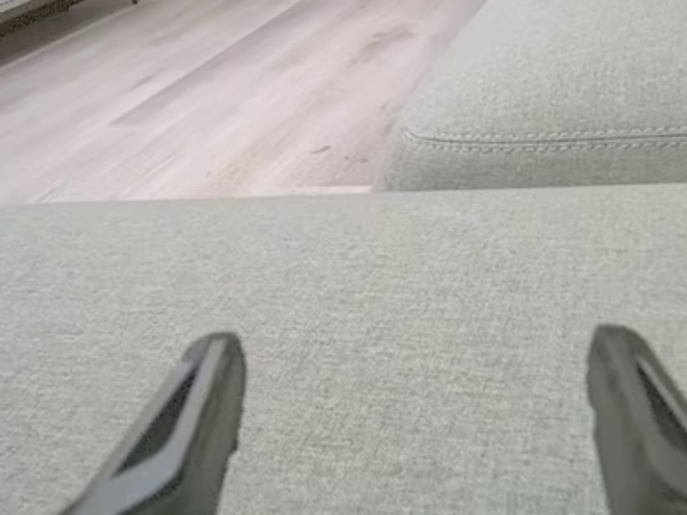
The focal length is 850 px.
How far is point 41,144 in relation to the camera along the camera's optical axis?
1813mm

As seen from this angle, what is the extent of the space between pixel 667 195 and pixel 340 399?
6.60 inches

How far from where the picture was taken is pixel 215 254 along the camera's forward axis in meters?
0.320

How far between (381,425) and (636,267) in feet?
0.320

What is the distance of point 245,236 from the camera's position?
1.093 feet

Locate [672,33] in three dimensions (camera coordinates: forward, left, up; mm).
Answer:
(503, -199, 136)

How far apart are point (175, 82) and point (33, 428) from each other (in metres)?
1.880

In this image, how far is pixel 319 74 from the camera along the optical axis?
1.841m

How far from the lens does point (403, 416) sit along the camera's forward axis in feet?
0.670

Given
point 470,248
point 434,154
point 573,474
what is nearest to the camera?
point 573,474

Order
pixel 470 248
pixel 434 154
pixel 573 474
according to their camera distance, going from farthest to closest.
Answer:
pixel 434 154 → pixel 470 248 → pixel 573 474

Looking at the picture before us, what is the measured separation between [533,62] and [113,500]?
48.8 cm

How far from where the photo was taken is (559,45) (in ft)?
1.757

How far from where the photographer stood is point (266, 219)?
1.150 ft

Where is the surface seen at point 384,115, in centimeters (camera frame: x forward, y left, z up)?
(154.5, -7.6, 25.8)

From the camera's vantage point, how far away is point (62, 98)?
6.928 feet

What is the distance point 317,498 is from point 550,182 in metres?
0.332

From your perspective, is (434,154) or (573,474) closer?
(573,474)

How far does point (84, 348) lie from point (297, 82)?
5.294 ft

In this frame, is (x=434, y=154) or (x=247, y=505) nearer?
(x=247, y=505)

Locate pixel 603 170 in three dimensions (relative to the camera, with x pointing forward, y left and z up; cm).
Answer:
(46.2, -14.5, 4.9)

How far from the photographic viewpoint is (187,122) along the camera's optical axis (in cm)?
174.4
